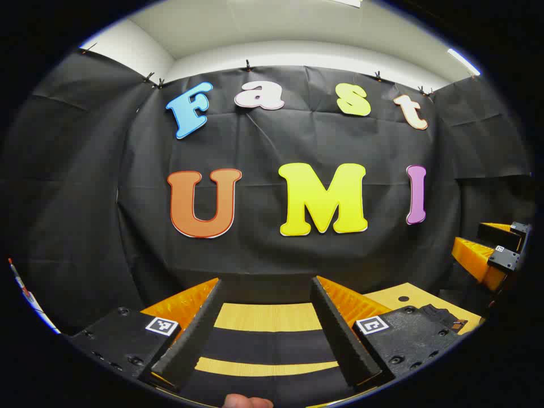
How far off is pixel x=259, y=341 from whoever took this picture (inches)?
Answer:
15.7 in.
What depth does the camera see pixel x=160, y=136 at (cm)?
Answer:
71.5 cm.
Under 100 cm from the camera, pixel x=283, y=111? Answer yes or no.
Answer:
Yes.
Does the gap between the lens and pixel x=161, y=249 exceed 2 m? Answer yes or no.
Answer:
No.
